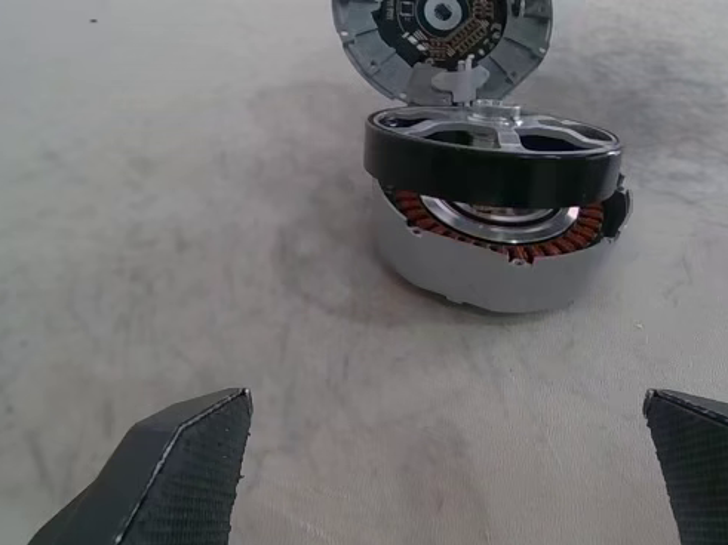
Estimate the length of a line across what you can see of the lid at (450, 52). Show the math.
Actual size ≈ 7.9 cm
Edges: (346, 52), (546, 52)
Size in pixels = 546 − 346 = 200 px
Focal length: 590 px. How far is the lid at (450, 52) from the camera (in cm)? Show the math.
Distance = focal length × actual size / size in pixels = 590 × 7.9 / 200 = 23.3 cm
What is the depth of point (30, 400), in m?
0.164
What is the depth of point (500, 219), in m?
0.188
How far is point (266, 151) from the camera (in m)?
0.248
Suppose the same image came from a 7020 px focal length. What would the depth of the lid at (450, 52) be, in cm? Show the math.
Distance = focal length × actual size / size in pixels = 7020 × 7.9 / 200 = 277.3 cm
